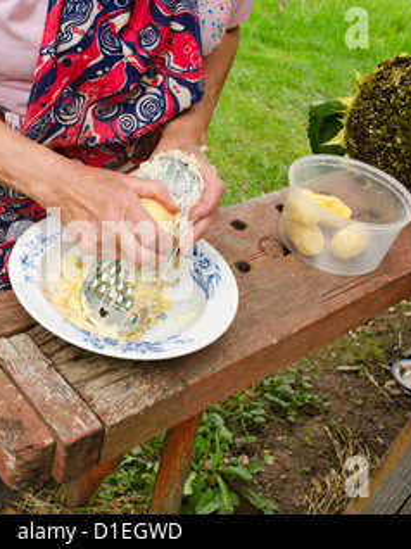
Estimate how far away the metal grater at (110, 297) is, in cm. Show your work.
Endpoints: (116, 259), (116, 333)
Physical size: about 6.2 cm
Size in the image = 333 - 259 = 74 px
Focal length: about 740 px
Distance = focal length * physical size / size in the image = 740 * 6.2 / 74 = 62.0 cm
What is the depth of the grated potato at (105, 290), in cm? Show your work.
Endpoints: (59, 260), (161, 313)
Physical size: about 9.8 cm
Size in the image = sqrt((161 - 59)^2 + (313 - 260)^2) = 115 px
Distance = focal length * physical size / size in the image = 740 * 9.8 / 115 = 63.1 cm
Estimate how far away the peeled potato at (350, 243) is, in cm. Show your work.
Endpoints: (331, 241), (369, 241)
Physical size: about 3.6 cm
Size in the image = 369 - 331 = 38 px
Distance = focal length * physical size / size in the image = 740 * 3.6 / 38 = 70.1 cm
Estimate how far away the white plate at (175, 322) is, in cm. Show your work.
Endpoints: (8, 276), (237, 309)
Physical size: about 19.8 cm
Size in the image = sqrt((237 - 8)^2 + (309 - 276)^2) = 231 px
Distance = focal length * physical size / size in the image = 740 * 19.8 / 231 = 63.4 cm
